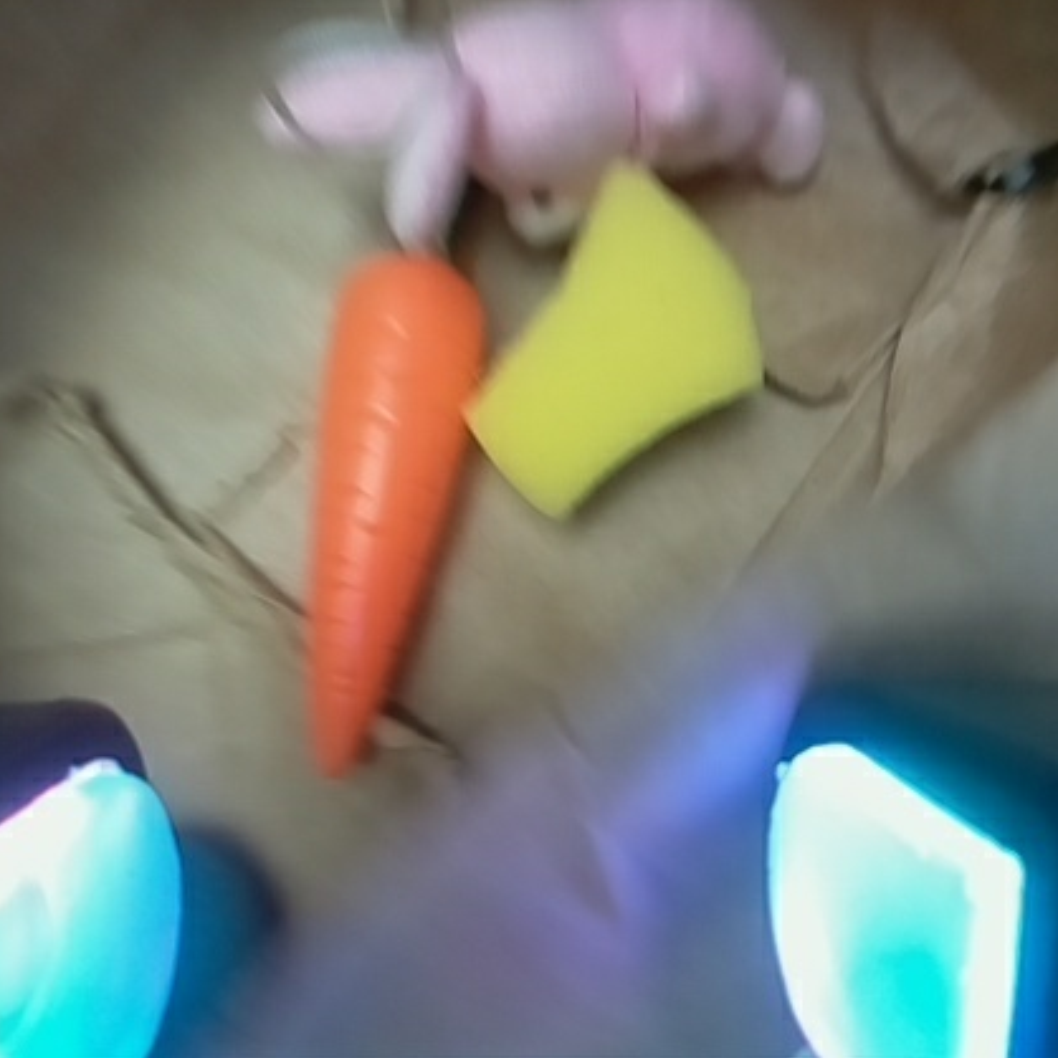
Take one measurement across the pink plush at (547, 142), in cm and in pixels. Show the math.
Actual span ≈ 4.0 cm
Opposite edges: (514, 0), (568, 232)
Span in the image = sqrt((568 - 514)^2 + (232 - 0)^2) = 238 px
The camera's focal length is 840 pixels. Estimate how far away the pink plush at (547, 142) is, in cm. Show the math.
Depth = focal length * actual span / span in the image = 840 * 4.0 / 238 = 14.1 cm
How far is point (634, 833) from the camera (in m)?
0.163
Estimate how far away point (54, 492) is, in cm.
17.1
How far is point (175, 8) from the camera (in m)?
0.181
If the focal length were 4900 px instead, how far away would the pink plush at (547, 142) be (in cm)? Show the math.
Depth = focal length * actual span / span in the image = 4900 * 4.0 / 238 = 82.4 cm
